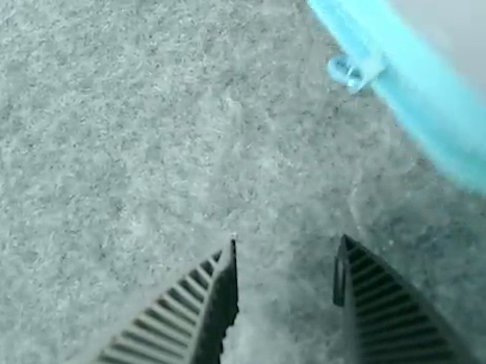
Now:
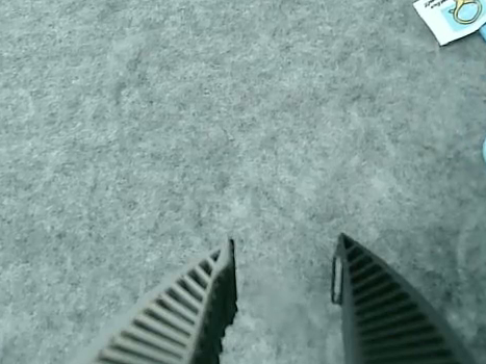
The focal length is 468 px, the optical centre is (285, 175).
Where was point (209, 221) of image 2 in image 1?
[111, 249]
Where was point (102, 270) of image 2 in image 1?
[16, 332]
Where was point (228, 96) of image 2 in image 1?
[104, 117]
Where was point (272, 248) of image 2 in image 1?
[177, 258]
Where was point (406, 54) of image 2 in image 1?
[268, 24]
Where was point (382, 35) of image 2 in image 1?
[242, 12]
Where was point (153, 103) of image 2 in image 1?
[33, 146]
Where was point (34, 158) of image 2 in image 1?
out of view
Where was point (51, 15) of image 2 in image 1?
out of view
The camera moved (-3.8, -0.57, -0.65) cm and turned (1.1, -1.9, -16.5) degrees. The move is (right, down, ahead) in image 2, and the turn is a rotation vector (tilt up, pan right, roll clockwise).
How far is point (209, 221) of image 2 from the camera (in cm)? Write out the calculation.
Match in image 1: (111, 249)
Lens distortion: small
Corrected for the turn = (111, 249) rotated by (-1.1, 1.9, 16.5) degrees = (113, 207)
Parallax in x = 113 - 209 = -96 px
Pixels from centre = 113 - 285 = -172 px
Depth = (focal length * move right - pixels from centre * move ahead) / parallax = (468 * (-3.8) - (-172) * (-0.65)) / (-96) = (-1778.4 - 111.8) / (-96) = -1890.2 / (-96) = 19.7 cm
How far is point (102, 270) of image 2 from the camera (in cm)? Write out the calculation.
Match in image 1: (16, 332)
Lens distortion: small
Corrected for the turn = (16, 332) rotated by (-1.1, 1.9, 16.5) degrees = (1, 259)
Parallax in x = 1 - 102 = -101 px
Pixels from centre = 1 - 285 = -284 px
Depth = (focal length * move right - pixels from centre * move ahead) / parallax = (468 * (-3.8) - (-284) * (-0.65)) / (-101) = (-1778.4 - 184.6) / (-101) = -1963 / (-101) = 19.4 cm
